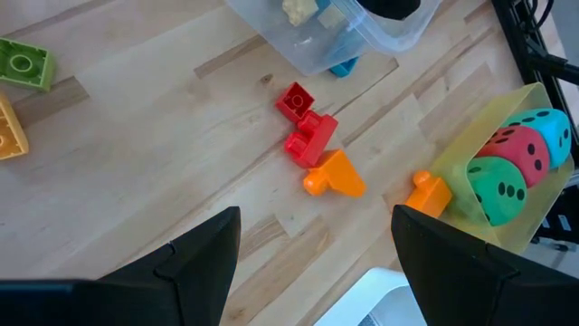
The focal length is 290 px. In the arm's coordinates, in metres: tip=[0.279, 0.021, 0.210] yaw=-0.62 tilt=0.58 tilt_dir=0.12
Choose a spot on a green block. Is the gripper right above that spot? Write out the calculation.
Green block: pixel (27, 62)
Going straight down, the gripper lands at: (211, 189)
Error right in the image ≈ -0.150 m
Error up in the image ≈ 0.108 m
Image right, in the arm's axes = (cos(yaw), sin(yaw)) = (cos(-0.62), sin(-0.62)) = (0.814, -0.581)
Image up, in the arm's axes = (-sin(yaw), cos(yaw)) = (0.581, 0.814)
Move = error right × image right + error up × image up = -0.150 × (0.814, -0.581) + 0.108 × (0.581, 0.814) = (-0.059, 0.175) m
New position = tip + move = (0.279, 0.021) + (-0.059, 0.175) = (0.220, 0.196) m
Length of the move = √((-0.059)² + 0.175²) = 0.185 m
Lined up (within 0.02 m)? 0.185 ≥ 0.02, so no
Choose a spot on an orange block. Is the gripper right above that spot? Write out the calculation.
Orange block: pixel (335, 175)
Going straight down, the gripper lands at: (211, 189)
Error right in the image ≈ 0.136 m
Error up in the image ≈ 0.015 m
Image right, in the arm's axes = (cos(yaw), sin(yaw)) = (cos(-0.62), sin(-0.62)) = (0.814, -0.581)
Image up, in the arm's axes = (-sin(yaw), cos(yaw)) = (0.581, 0.814)
Move = error right × image right + error up × image up = 0.136 × (0.814, -0.581) + 0.015 × (0.581, 0.814) = (0.119, -0.067) m
New position = tip + move = (0.279, 0.021) + (0.119, -0.067) = (0.398, -0.046) m
Length of the move = √(0.119² + (-0.067)²) = 0.137 m
Lined up (within 0.02 m)? 0.137 ≥ 0.02, so no
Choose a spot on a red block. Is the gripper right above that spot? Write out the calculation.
Red block: pixel (306, 141)
Going straight down, the gripper lands at: (211, 189)
Error right in the image ≈ 0.101 m
Error up in the image ≈ 0.053 m
Image right, in the arm's axes = (cos(yaw), sin(yaw)) = (cos(-0.62), sin(-0.62)) = (0.814, -0.581)
Image up, in the arm's axes = (-sin(yaw), cos(yaw)) = (0.581, 0.814)
Move = error right × image right + error up × image up = 0.101 × (0.814, -0.581) + 0.053 × (0.581, 0.814) = (0.113, -0.016) m
New position = tip + move = (0.279, 0.021) + (0.113, -0.016) = (0.392, 0.005) m
Length of the move = √(0.113² + (-0.016)²) = 0.114 m
Lined up (within 0.02 m)? 0.114 ≥ 0.02, so no
